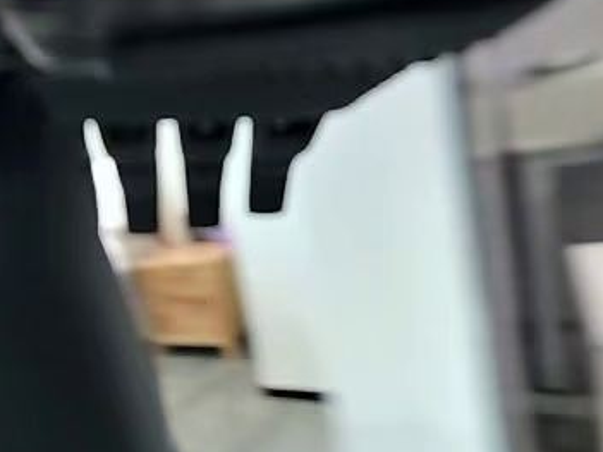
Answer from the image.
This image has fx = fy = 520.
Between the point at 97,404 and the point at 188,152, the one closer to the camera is the point at 97,404.
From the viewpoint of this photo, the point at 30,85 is 62 millimetres away.
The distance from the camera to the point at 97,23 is 52 millimetres.
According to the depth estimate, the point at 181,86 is 67 millimetres from the camera.
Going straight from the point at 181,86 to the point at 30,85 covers 19 millimetres.
